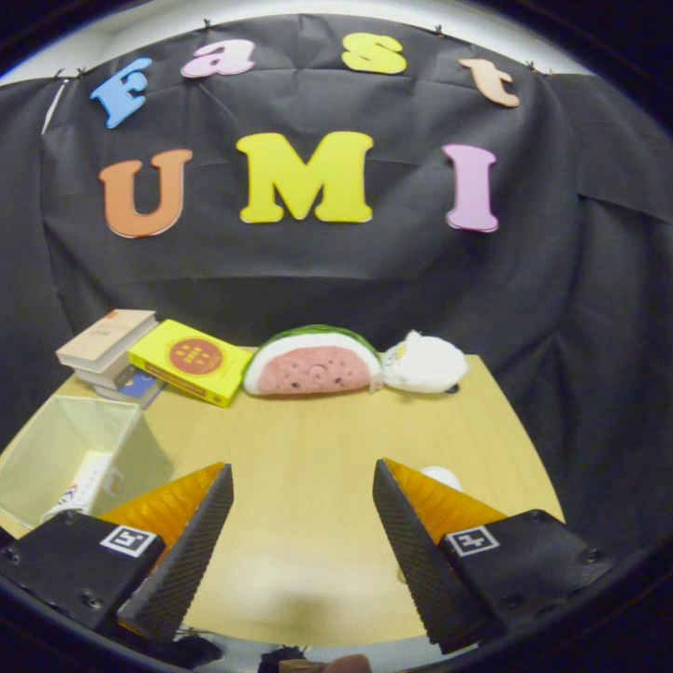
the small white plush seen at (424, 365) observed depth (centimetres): 59.7
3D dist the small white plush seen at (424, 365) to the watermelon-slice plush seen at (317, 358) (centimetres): 22.7
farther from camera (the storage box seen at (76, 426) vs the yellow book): yellow book
